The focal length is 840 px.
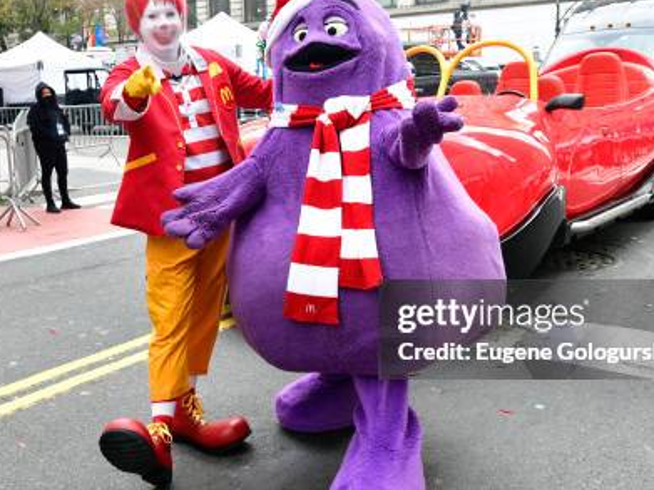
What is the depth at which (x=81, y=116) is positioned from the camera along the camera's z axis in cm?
2334

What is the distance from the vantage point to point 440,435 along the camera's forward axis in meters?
3.76

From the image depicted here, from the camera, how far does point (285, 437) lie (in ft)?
12.4

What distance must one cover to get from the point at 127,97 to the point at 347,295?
3.60 feet

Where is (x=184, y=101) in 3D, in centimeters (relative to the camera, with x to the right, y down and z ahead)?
(-57, -58, 333)

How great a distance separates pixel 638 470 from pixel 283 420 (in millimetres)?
1483

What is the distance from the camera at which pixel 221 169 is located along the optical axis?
11.2 ft

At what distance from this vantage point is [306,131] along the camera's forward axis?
9.80 ft

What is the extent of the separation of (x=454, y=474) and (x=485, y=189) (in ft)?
5.48

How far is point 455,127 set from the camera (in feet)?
8.62

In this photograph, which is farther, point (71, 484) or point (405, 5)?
point (405, 5)

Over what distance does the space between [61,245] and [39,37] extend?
25257 millimetres

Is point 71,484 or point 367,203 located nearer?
point 367,203

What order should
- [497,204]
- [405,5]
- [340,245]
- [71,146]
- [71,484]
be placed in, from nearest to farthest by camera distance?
[340,245] → [71,484] → [497,204] → [71,146] → [405,5]

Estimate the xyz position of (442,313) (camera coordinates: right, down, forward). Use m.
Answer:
(0.40, 0.24, 2.93)

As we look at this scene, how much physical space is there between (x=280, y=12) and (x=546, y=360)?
2.62 metres

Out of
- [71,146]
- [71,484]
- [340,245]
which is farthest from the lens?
[71,146]

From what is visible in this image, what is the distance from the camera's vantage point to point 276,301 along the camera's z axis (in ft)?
9.45

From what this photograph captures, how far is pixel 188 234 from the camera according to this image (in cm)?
297

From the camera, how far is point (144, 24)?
129 inches

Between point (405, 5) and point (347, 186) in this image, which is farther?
point (405, 5)

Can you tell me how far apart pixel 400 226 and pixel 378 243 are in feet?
0.31

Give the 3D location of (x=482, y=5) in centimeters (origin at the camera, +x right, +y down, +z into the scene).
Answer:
(854, -1314, 4623)
